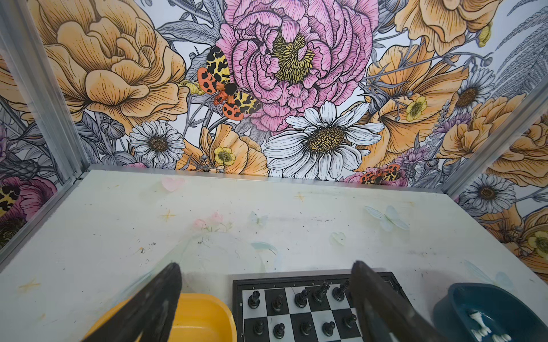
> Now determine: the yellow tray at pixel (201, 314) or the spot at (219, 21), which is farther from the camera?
The spot at (219, 21).
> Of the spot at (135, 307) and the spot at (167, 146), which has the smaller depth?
The spot at (135, 307).
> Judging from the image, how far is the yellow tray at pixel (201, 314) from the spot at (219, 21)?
About 0.463 m.
